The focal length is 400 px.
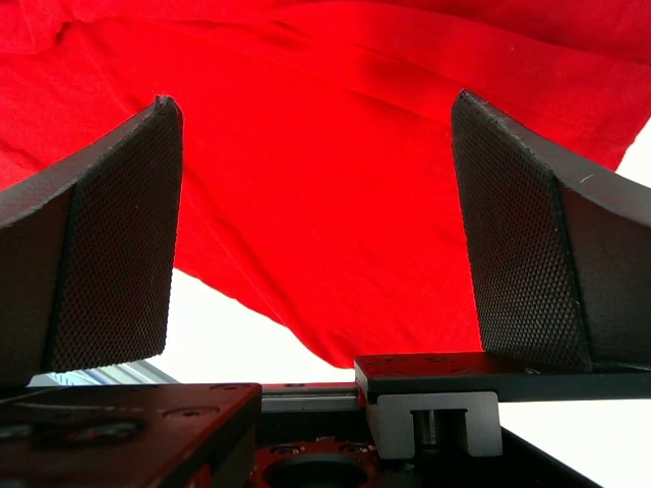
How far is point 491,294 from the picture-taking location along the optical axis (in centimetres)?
10.9

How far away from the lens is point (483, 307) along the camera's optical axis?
0.114 meters

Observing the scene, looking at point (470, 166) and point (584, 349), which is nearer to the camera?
point (584, 349)

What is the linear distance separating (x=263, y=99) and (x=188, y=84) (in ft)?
0.230

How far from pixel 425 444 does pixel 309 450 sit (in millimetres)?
23

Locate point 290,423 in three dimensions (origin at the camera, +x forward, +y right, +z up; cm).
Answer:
(8.7, -0.9, -3.9)

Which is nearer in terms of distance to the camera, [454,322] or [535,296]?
[535,296]

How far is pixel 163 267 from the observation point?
110 millimetres

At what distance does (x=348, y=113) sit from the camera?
247 mm

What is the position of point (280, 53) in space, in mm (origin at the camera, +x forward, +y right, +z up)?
(262, -33, 128)

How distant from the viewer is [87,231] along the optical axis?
0.081 metres

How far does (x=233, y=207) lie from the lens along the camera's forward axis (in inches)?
11.46

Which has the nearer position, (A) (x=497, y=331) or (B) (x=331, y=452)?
(B) (x=331, y=452)

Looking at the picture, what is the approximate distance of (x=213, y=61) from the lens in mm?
285

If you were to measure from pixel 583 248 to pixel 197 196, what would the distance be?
27.7 cm

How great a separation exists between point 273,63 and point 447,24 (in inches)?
4.43

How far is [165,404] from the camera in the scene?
0.204 ft

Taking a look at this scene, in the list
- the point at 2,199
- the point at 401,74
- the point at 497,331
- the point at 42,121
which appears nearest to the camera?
the point at 2,199

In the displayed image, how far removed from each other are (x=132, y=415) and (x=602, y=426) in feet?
0.783

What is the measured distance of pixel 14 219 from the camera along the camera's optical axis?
65 mm

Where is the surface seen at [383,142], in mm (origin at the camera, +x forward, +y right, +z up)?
(242, 33, 63)

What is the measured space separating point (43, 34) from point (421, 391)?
0.449 meters

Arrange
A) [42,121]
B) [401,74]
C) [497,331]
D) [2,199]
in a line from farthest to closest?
[42,121], [401,74], [497,331], [2,199]
